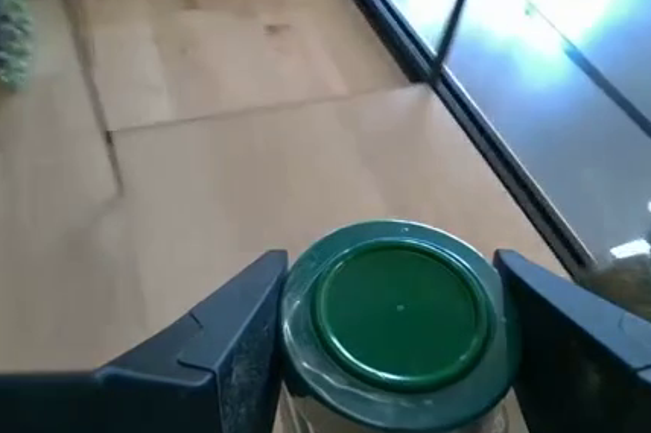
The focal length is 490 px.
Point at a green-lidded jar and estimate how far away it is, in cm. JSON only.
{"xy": [402, 331], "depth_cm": 8.3}
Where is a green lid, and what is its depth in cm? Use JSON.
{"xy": [402, 301], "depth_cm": 8.6}
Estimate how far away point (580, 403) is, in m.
0.069
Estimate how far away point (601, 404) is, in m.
0.065
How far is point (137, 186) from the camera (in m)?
0.239
